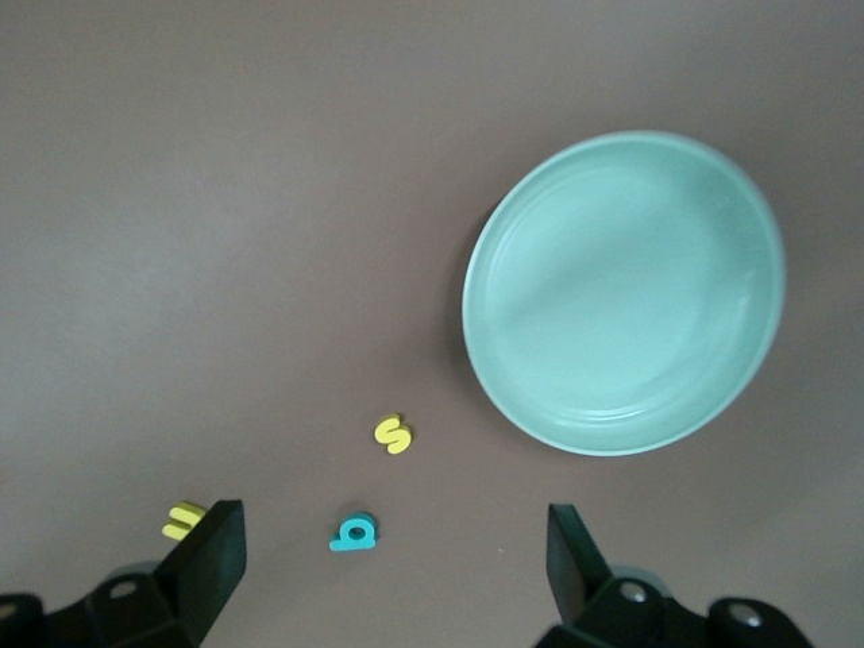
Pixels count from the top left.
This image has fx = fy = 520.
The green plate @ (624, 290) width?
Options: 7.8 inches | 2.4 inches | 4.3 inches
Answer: 7.8 inches
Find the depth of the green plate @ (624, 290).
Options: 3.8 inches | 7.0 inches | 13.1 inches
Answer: 13.1 inches
